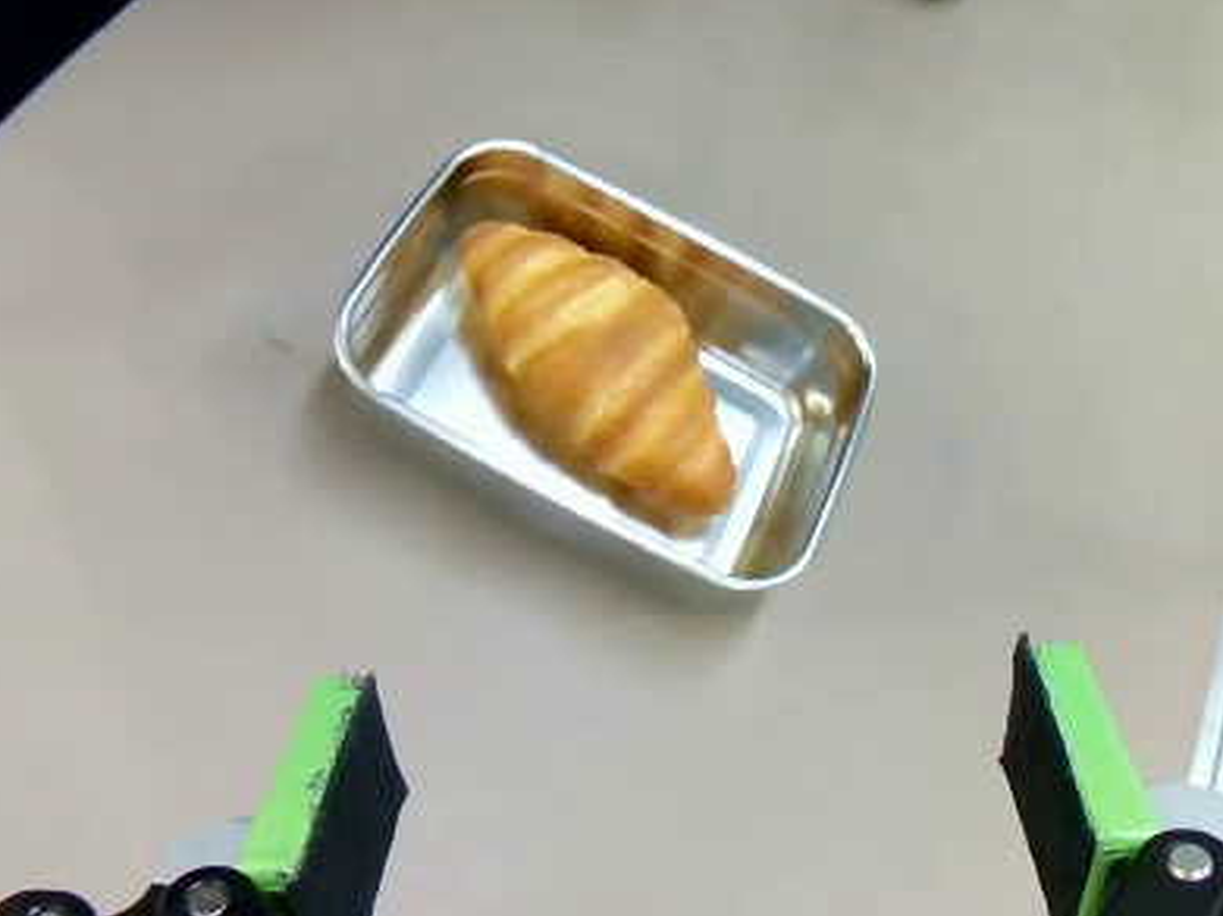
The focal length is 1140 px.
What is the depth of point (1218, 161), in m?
0.665
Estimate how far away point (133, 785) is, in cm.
33.3
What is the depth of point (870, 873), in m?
0.392
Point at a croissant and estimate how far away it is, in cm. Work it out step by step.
Location: (591, 352)
Endpoints: (531, 230), (673, 514)
Size in pixels = √((673 − 531)² + (514 − 230)²) = 318 px
Actual size ≈ 12.2 cm
Depth = focal length × actual size / size in pixels = 1140 × 12.2 / 318 = 43.7 cm
